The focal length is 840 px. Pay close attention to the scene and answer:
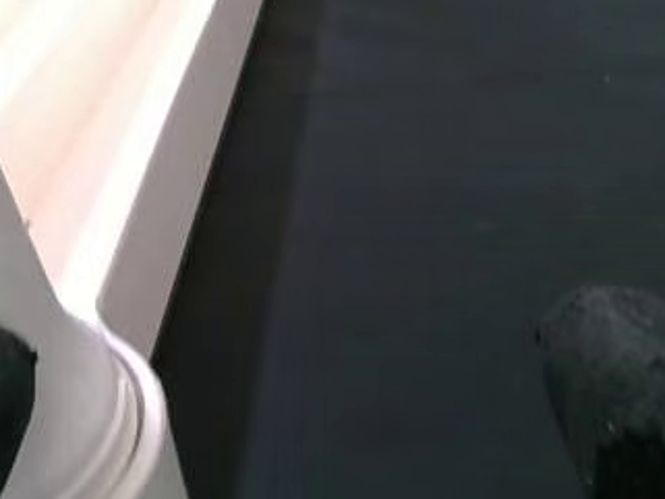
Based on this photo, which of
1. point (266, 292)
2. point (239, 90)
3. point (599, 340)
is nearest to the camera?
point (599, 340)

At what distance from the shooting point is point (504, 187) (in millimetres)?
246

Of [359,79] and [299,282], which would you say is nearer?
[299,282]

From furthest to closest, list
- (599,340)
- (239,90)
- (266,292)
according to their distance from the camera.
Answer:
(239,90)
(266,292)
(599,340)

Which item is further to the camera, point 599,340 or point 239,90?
point 239,90

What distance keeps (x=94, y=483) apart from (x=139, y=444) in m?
0.010

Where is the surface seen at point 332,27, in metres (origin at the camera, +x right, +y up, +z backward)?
(-0.001, 0.089, -0.339)

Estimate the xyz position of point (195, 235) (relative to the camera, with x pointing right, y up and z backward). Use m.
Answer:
(-0.039, 0.004, -0.237)

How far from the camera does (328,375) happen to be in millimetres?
193

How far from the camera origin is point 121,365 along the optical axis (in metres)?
0.134

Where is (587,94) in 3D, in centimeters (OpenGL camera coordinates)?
(8.0, 5.0, -28.2)

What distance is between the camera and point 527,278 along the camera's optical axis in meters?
0.215

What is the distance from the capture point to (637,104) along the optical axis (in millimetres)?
275

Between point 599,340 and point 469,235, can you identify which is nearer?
point 599,340

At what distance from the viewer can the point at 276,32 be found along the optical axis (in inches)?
13.31

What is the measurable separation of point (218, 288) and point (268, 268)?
0.049 ft

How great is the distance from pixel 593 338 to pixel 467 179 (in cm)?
16.0

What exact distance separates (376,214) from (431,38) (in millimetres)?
110

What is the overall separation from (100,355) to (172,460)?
2.6cm

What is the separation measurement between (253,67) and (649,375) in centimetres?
25.3

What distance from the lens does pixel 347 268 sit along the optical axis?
22.3 cm

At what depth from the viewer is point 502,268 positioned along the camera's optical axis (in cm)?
21.9

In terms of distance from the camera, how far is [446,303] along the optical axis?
0.210 metres
